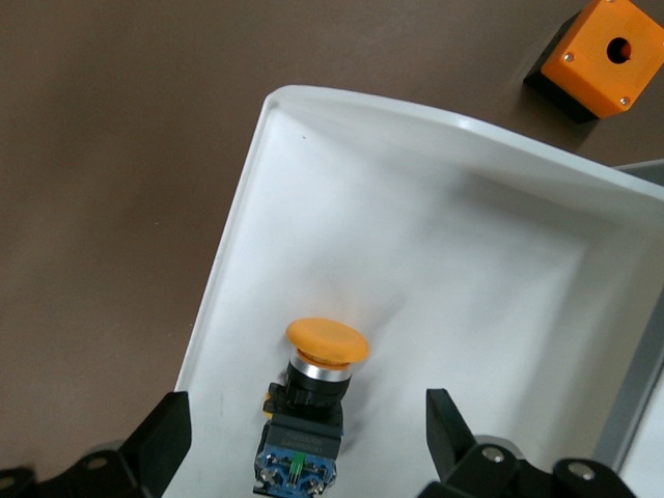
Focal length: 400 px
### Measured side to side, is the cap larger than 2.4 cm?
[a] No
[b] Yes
[b]

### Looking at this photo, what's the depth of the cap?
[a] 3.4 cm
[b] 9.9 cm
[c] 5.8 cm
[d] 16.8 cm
[d]

